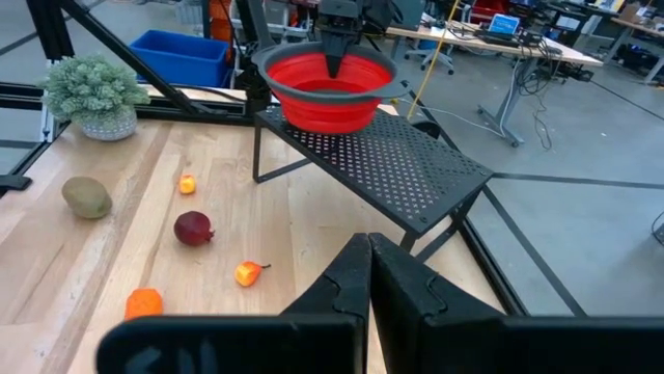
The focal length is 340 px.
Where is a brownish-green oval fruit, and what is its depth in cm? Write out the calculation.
Pixel: (86, 196)
Edges: (74, 176), (99, 218)
Apparent size = sqrt((99 - 74)^2 + (218 - 176)^2) = 49 px
Actual size ≈ 7.0 cm
Distance = focal length * actual size / apparent size = 340 * 7.0 / 49 = 48.6 cm
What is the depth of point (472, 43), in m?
2.318
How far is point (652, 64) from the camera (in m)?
5.393
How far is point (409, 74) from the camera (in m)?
3.782
